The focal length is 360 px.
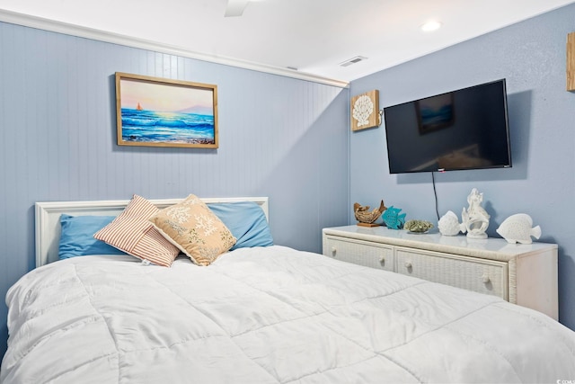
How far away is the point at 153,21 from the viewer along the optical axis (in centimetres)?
255

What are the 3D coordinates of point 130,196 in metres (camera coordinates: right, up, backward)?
(-1.13, -0.03, -2.62)

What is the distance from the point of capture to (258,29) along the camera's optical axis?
264cm

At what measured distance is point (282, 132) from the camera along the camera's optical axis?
3334mm

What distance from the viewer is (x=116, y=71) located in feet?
8.44

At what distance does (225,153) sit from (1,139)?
1477mm

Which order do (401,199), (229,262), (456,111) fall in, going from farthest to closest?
(401,199)
(456,111)
(229,262)

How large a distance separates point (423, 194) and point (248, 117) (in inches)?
64.2

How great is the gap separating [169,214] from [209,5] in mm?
1354

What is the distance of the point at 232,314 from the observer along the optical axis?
1.20 metres

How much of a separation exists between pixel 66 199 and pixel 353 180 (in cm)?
252

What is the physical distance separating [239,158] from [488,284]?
6.66 feet

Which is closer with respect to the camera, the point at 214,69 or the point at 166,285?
the point at 166,285

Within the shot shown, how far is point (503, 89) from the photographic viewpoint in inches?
91.4

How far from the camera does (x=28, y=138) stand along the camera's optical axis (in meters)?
2.29

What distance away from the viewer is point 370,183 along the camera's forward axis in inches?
139

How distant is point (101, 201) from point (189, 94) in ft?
3.38

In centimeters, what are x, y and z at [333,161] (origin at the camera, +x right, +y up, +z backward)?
(47, 31, -366)

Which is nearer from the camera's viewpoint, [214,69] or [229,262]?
[229,262]

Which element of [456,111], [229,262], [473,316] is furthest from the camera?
[456,111]

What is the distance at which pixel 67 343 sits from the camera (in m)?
0.99

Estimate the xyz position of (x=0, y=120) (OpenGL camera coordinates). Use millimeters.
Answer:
(-1756, 434, -2223)
